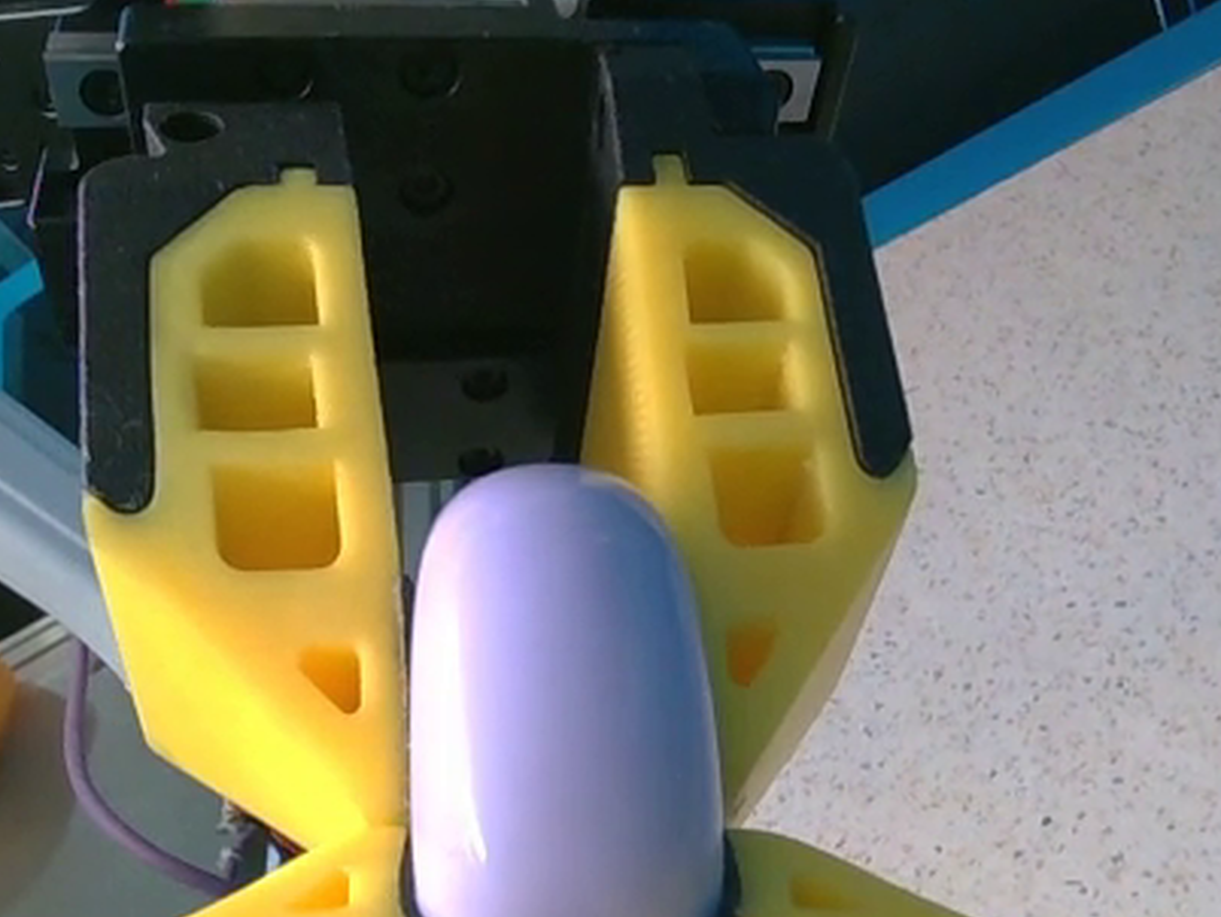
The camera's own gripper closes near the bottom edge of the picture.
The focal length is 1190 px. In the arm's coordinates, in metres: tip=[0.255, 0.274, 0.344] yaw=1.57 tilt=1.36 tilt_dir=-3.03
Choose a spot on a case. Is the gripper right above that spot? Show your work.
Case: pixel (563, 730)
Spot straight below the gripper: (577, 906)
Error right in the image ≈ 0.013 m
Error up in the image ≈ -0.005 m, after correcting for the viewing angle (in raw pixels, the point is above the landing spot)
Image right, in the arm's axes = (cos(yaw), sin(yaw)) = (cos(1.57), sin(1.57)) = (0.001, 1.000)
Image up, in the arm's axes = (-sin(yaw), cos(yaw)) = (-1.000, 0.001)
Move = error right * image right + error up * image up = 0.013 * (0.001, 1.000) + (-0.005) * (-1.000, 0.001) = (0.005, 0.013) m
Goal = tip + move = (0.255, 0.274) + (0.005, 0.013) = (0.260, 0.287) m
Distance to move = sqrt(0.005^2 + 0.013^2) = 0.014 m
Lined up (within 0.02 m)? 0.014 < 0.02, so yes
